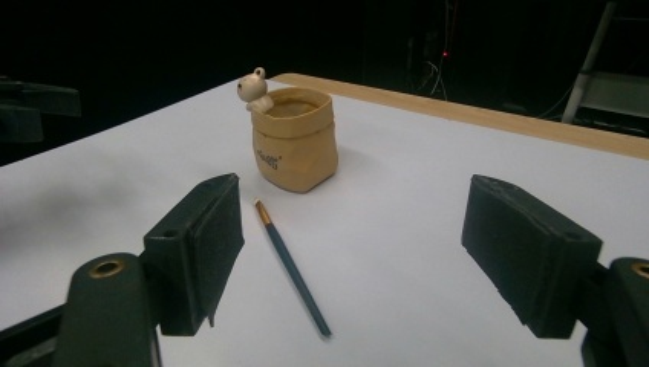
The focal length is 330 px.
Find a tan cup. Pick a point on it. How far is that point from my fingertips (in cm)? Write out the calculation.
Where the fingertips would meet: pixel (349, 209), depth ≈ 11.2 cm
Tan cup: pixel (294, 133), depth ≈ 27.6 cm
Ahead = object depth − fingertip depth = 27.6 − 11.2 = 16.4 cm
Right of the fingertips ≈ -3.3 cm
Down from the fingertips ≈ -5.0 cm
Distance = √(ahead² + right² + down²) = √(16.4² + (-3.3)² + (-5.0)²) = 17.5 cm
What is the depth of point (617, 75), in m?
1.235
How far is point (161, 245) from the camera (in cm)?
6.8
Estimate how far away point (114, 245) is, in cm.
27.6
